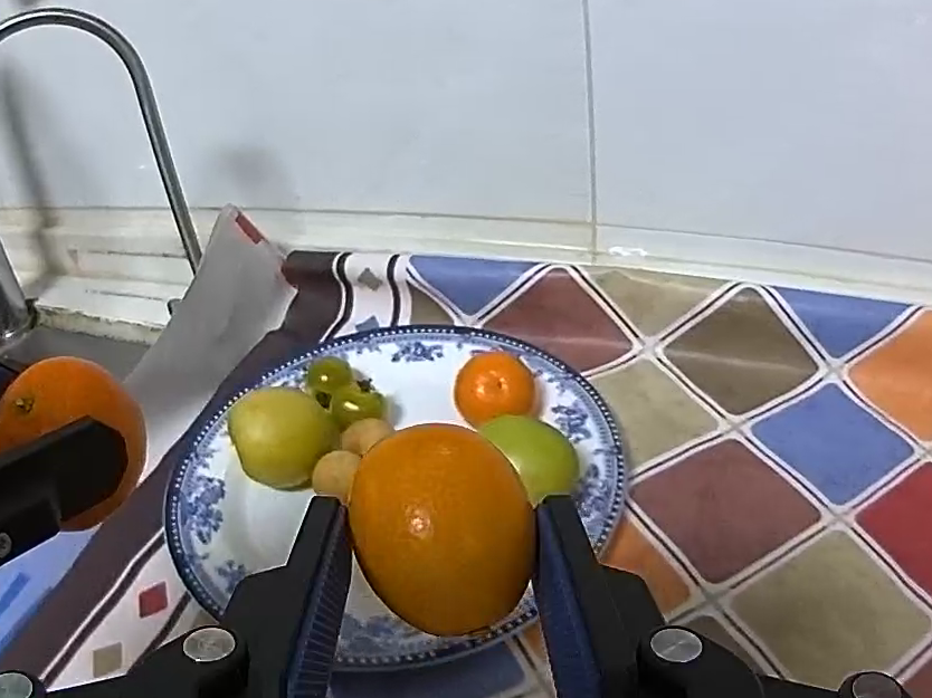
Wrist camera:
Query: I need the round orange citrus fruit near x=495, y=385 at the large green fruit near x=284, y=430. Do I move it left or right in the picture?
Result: Left.
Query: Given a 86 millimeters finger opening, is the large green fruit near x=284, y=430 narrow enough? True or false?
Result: True.
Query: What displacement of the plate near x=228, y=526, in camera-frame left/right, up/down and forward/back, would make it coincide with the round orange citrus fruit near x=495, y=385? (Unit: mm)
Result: Right 124 millimeters; up 65 millimeters; forward 24 millimeters.
